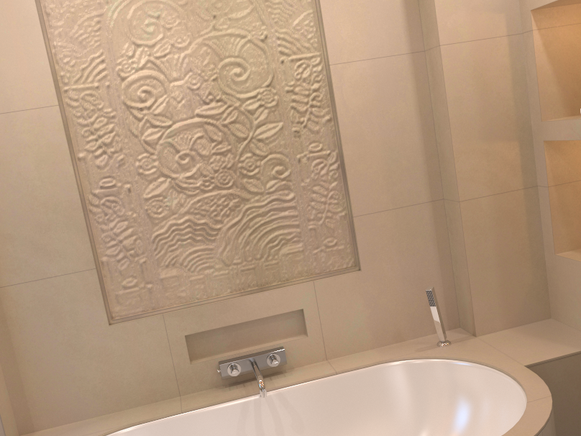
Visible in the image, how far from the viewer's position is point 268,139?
104 inches

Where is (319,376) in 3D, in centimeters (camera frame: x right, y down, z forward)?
(12, 65, 261)

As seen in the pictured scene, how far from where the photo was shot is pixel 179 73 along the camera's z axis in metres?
2.55

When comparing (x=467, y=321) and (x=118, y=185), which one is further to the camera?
(x=467, y=321)

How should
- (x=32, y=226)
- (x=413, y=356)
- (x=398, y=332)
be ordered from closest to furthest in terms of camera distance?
1. (x=32, y=226)
2. (x=413, y=356)
3. (x=398, y=332)

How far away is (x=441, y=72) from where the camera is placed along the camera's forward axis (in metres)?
2.59

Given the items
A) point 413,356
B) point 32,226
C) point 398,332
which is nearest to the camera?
point 32,226

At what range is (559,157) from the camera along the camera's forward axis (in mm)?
2634

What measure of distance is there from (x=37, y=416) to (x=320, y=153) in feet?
5.11

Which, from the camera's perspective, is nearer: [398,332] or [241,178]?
[241,178]

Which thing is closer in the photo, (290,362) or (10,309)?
(10,309)

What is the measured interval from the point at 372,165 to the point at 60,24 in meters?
1.34

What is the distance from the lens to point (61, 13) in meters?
2.44

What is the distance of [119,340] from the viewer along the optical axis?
8.50ft

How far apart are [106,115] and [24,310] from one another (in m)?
0.82

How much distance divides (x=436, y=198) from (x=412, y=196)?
4.4 inches

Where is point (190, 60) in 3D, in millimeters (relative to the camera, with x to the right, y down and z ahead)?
(-395, -623, 2554)

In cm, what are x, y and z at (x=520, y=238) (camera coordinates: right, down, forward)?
(100, 9, 272)

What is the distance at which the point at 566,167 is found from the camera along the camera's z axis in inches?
104

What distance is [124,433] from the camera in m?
2.46

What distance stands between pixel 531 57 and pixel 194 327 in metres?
1.77

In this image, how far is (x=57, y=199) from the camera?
98.0 inches

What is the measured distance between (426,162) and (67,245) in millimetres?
1519
